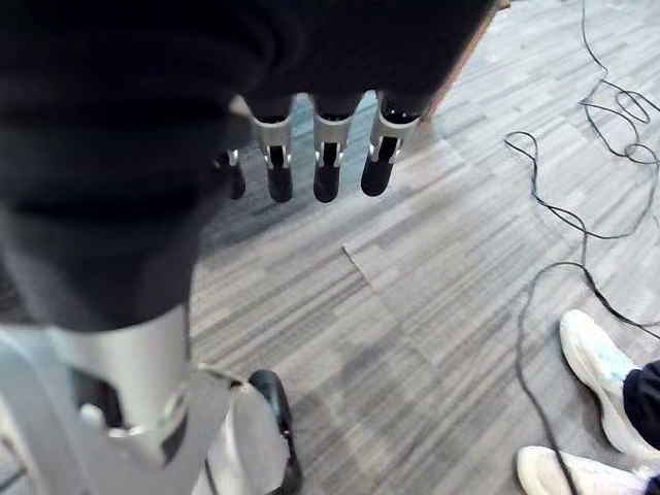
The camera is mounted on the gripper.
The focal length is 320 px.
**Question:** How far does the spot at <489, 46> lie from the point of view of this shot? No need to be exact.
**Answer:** Roughly 1093 millimetres

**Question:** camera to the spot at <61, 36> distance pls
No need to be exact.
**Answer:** Roughly 44 millimetres

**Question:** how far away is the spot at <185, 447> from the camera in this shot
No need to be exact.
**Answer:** Roughly 187 millimetres

